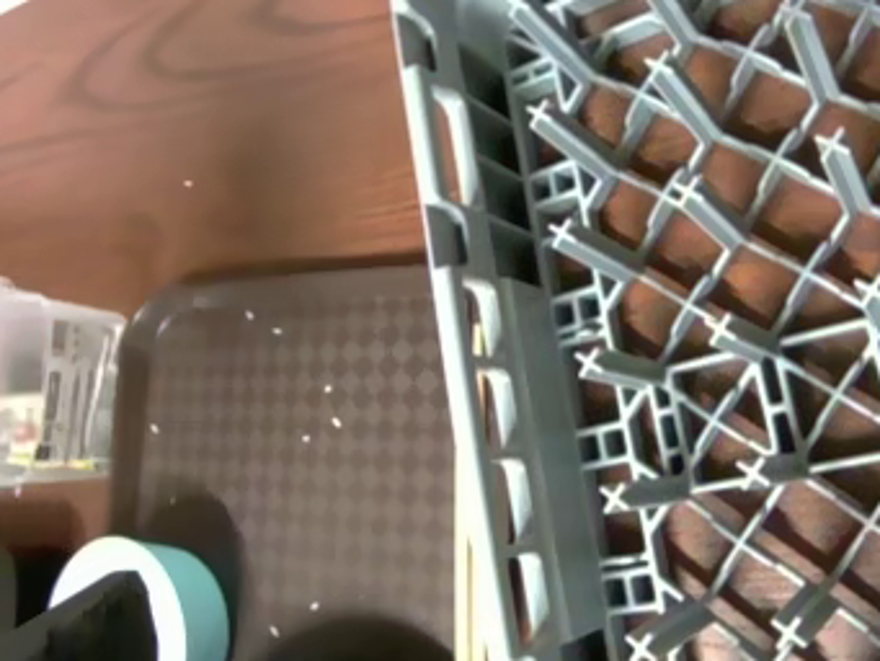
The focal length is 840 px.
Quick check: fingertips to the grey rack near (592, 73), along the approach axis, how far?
36.1 centimeters or so.
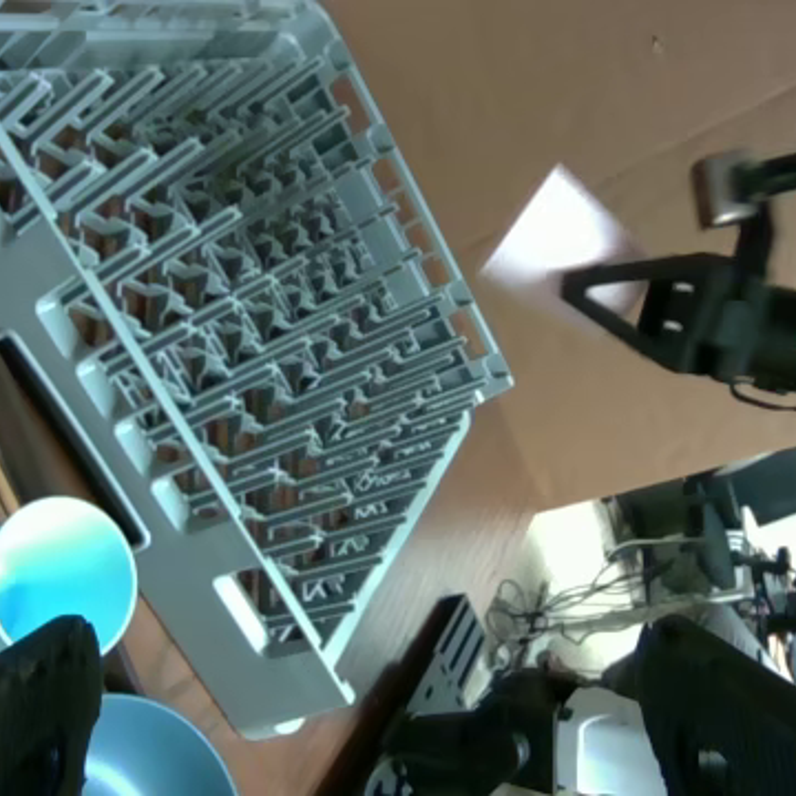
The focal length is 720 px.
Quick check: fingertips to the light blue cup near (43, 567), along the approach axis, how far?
22.3 centimeters or so.
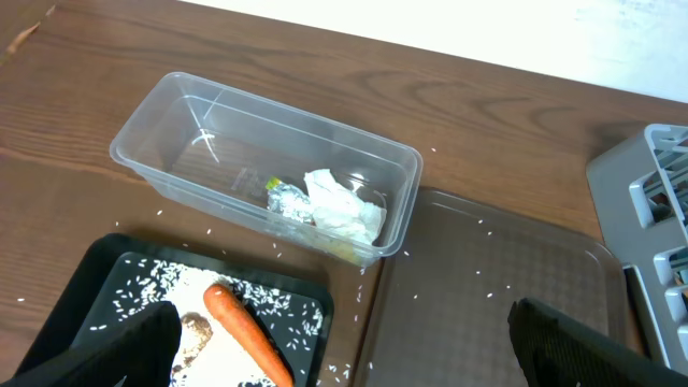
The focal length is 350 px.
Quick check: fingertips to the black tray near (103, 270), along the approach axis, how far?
23.9 centimeters or so.
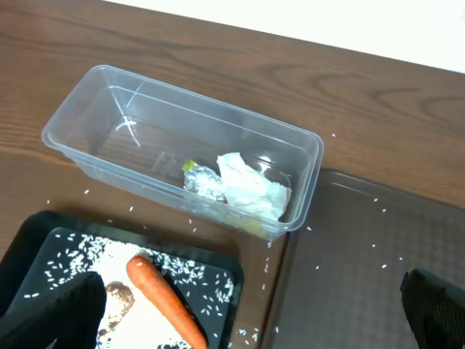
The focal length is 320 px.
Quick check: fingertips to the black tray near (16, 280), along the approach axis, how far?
20.4 centimeters or so.
